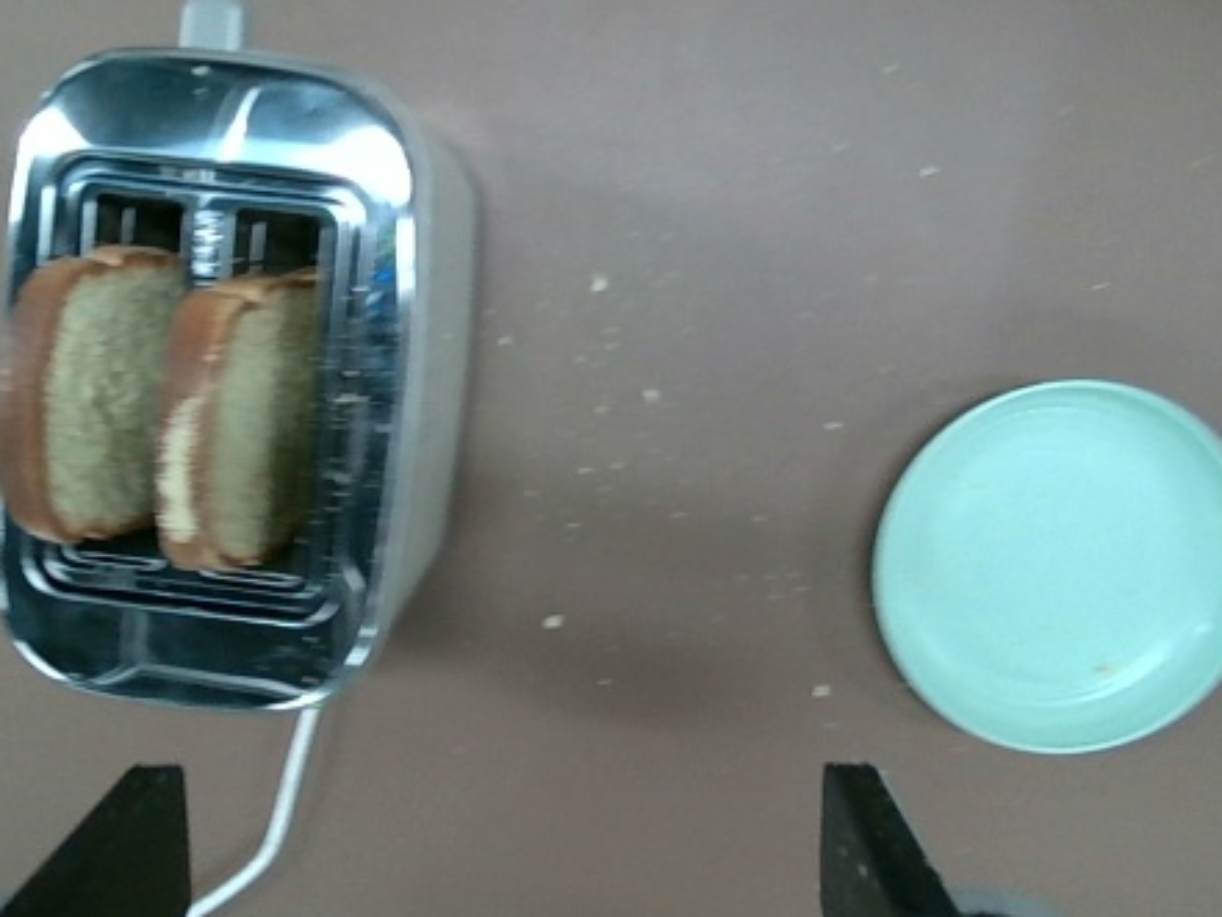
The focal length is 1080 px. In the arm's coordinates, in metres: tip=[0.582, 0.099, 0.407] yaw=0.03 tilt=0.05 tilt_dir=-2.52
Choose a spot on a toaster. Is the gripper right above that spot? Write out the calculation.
Toaster: at (231, 159)
Spot straight below the gripper: (592, 406)
Error right in the picture: about -0.123 m
Error up in the picture: about 0.117 m
Picture right, in the arm's axes = (cos(yaw), sin(yaw)) = (cos(0.03), sin(0.03)) = (1.000, 0.030)
Picture up, in the arm's axes = (-sin(yaw), cos(yaw)) = (-0.030, 1.000)
Move = error right * picture right + error up * picture up = -0.123 * (1.000, 0.030) + 0.117 * (-0.030, 1.000) = (-0.127, 0.113) m
Goal = tip + move = (0.582, 0.099) + (-0.127, 0.113) = (0.455, 0.212) m
Distance to move = sqrt((-0.127)^2 + 0.113^2) = 0.170 m
Lined up (within 0.02 m)? 0.170 >= 0.02, so no
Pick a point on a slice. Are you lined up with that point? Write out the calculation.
Slice: at (78, 397)
Spot straight below the gripper: (592, 406)
Error right in the picture: about -0.170 m
Error up in the picture: about 0.035 m
Picture right, in the arm's axes = (cos(yaw), sin(yaw)) = (cos(0.03), sin(0.03)) = (1.000, 0.030)
Picture up, in the arm's axes = (-sin(yaw), cos(yaw)) = (-0.030, 1.000)
Move = error right * picture right + error up * picture up = -0.170 * (1.000, 0.030) + 0.035 * (-0.030, 1.000) = (-0.171, 0.030) m
Goal = tip + move = (0.582, 0.099) + (-0.171, 0.030) = (0.411, 0.129) m
Distance to move = sqrt((-0.171)^2 + 0.030^2) = 0.174 m
Lined up (within 0.02 m)? 0.174 >= 0.02, so no
